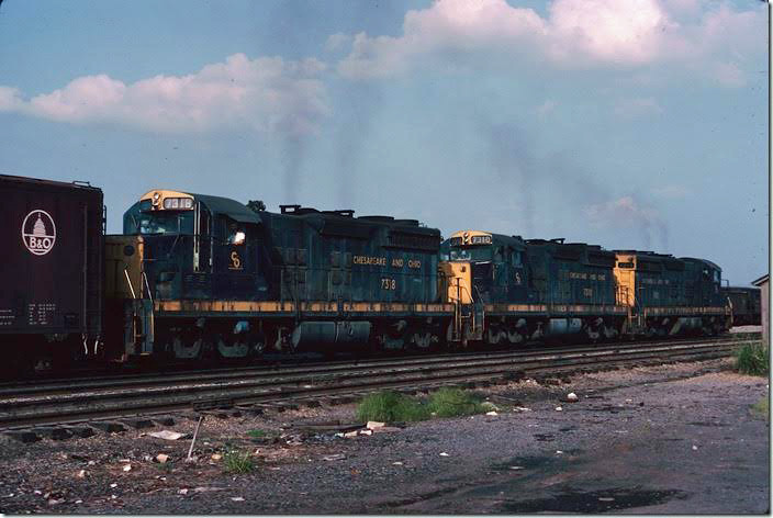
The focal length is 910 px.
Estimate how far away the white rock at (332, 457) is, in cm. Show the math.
Endpoints: (322, 459), (345, 456)
Real size ≈ 27.1 cm
Size in the image = √((345 - 322)² + (459 - 456)²) = 23 px
Depth = focal length × real size / size in the image = 910 × 27.1 / 23 = 1072.2 cm
